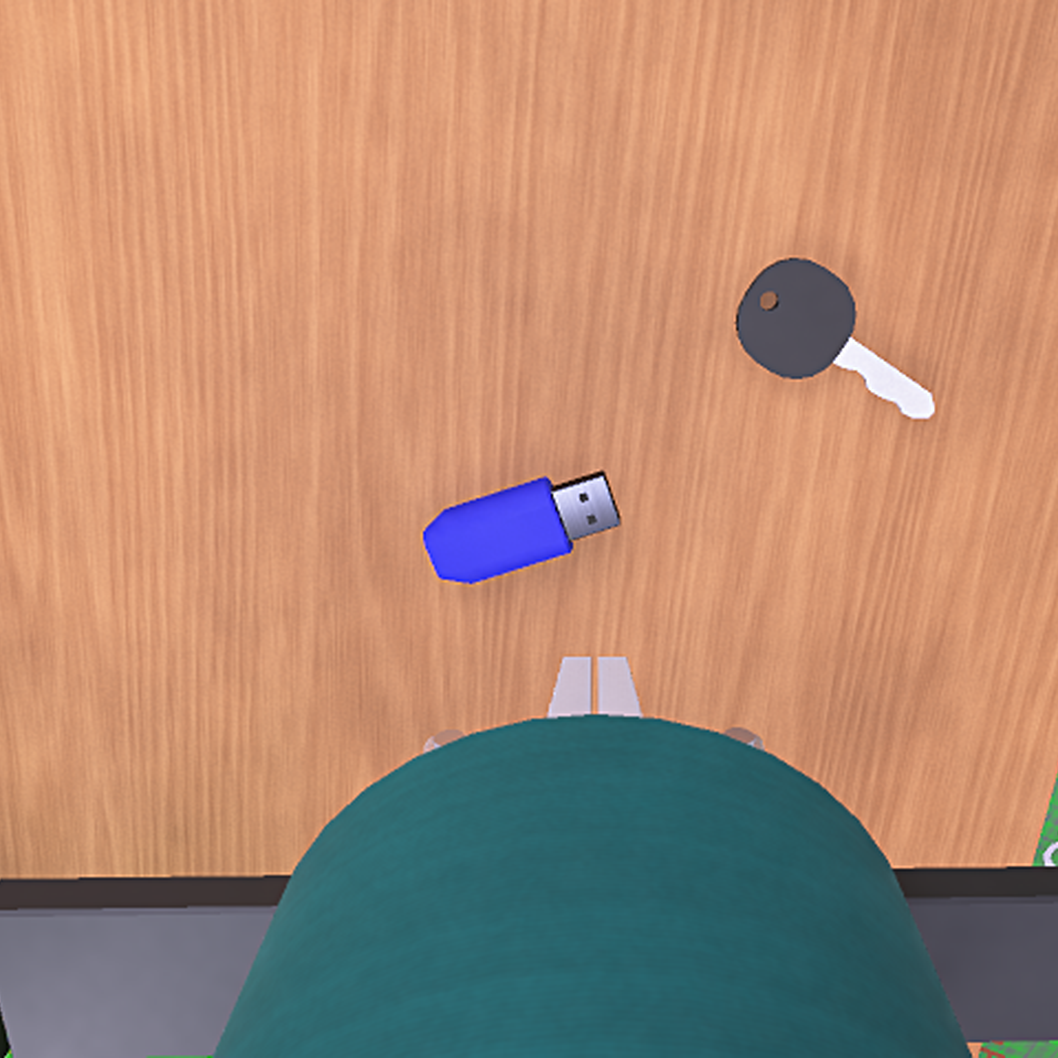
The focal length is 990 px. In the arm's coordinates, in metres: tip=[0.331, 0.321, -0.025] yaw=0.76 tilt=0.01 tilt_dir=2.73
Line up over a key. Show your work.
Key: pixel (816, 333)
Going straight down, the gripper lands at: (596, 571)
Offset right in the picture ≈ 0.047 m
Offset up in the picture ≈ 0.055 m
Picture right, in the arm's axes = (cos(yaw), sin(yaw)) = (cos(0.76), sin(0.76)) = (0.725, 0.689)
Picture up, in the arm's axes = (-sin(yaw), cos(yaw)) = (-0.689, 0.725)
Move = offset right · picture right + offset up · picture up = 0.047 · (0.725, 0.689) + 0.055 · (-0.689, 0.725) = (-0.004, 0.072) m
Goal = tip + move = (0.331, 0.321) + (-0.004, 0.072) = (0.327, 0.393) m
Length of the move = √((-0.004)² + 0.072²) = 0.072 m
Lined up before moving (within 0.02 m)? 0.072 ≥ 0.02, so no
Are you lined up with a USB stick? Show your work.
USB stick: pixel (519, 527)
Going straight down, the gripper lands at: (596, 571)
Offset right in the picture ≈ -0.017 m
Offset up in the picture ≈ 0.014 m
Picture right, in the arm's axes = (cos(yaw), sin(yaw)) = (cos(0.76), sin(0.76)) = (0.725, 0.689)
Picture up, in the arm's axes = (-sin(yaw), cos(yaw)) = (-0.689, 0.725)
Move = offset right · picture right + offset up · picture up = -0.017 · (0.725, 0.689) + 0.014 · (-0.689, 0.725) = (-0.022, -0.002) m
Goal = tip + move = (0.331, 0.321) + (-0.022, -0.002) = (0.309, 0.319) m
Length of the move = √((-0.022)² + (-0.002)²) = 0.022 m
Lined up (within 0.02 m)? 0.022 ≥ 0.02, so no
